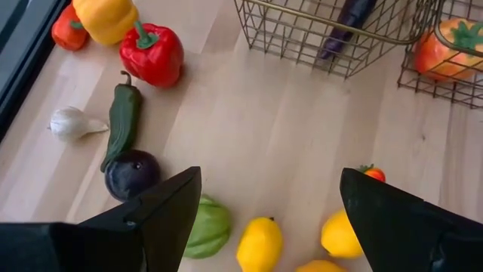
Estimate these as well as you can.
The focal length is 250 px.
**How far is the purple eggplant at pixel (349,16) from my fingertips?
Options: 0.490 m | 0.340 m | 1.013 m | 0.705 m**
0.340 m

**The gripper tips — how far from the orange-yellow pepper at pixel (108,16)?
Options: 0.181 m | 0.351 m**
0.351 m

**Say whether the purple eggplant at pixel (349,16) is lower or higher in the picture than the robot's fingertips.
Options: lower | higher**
higher

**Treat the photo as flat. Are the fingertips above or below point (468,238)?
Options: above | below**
above

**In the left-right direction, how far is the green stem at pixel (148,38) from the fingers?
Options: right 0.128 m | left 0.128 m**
left 0.128 m

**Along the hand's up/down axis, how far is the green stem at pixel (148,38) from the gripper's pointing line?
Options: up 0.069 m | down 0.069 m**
up 0.069 m

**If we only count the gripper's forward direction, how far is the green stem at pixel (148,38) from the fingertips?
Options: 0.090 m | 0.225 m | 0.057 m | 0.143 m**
0.225 m

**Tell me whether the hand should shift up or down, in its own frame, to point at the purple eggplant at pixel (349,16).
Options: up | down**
up

